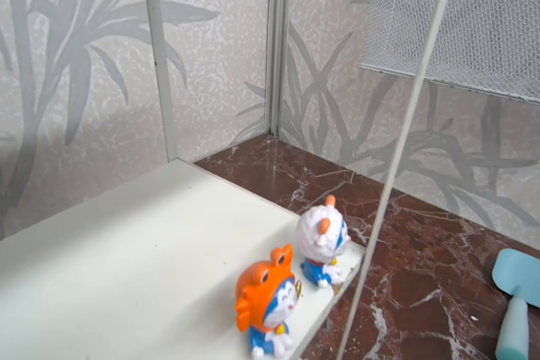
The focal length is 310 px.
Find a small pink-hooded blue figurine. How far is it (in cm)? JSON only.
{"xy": [321, 234], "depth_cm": 16.5}
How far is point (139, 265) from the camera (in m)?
0.198
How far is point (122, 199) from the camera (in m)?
0.254
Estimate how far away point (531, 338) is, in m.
0.356
